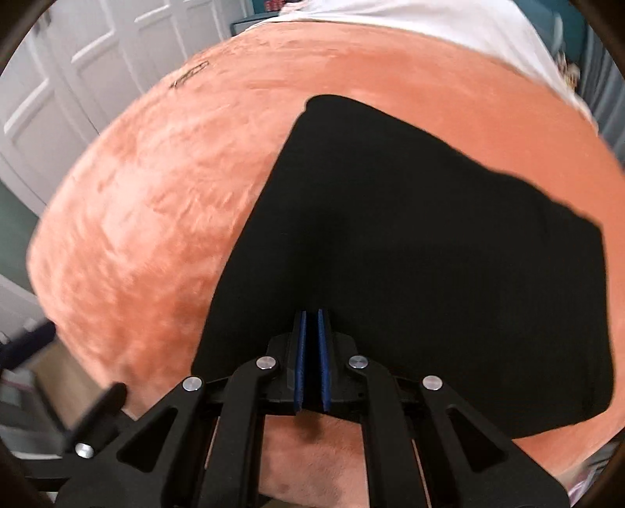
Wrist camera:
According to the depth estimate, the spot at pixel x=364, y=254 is 13.8cm from the camera.
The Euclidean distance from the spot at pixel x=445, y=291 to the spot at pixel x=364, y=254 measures 5.6cm.
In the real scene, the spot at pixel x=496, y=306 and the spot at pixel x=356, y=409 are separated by 12.5cm, point to point.
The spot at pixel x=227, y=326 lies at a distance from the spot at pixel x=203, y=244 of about 7.5cm.
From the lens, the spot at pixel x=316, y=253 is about 13.8cm away.
